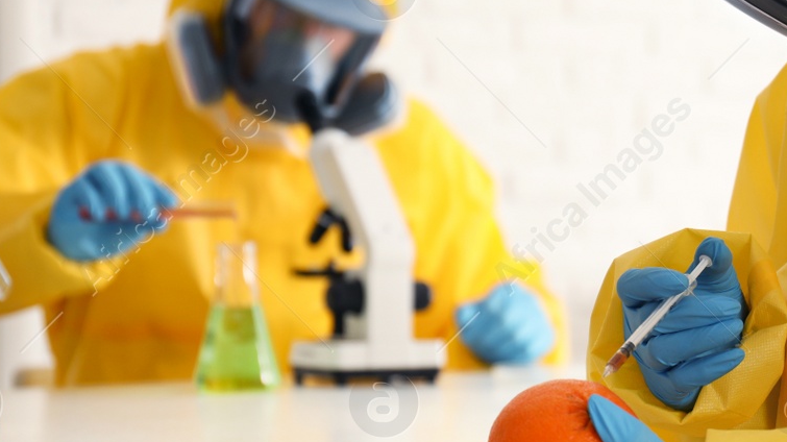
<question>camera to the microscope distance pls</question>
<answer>~7.6ft</answer>
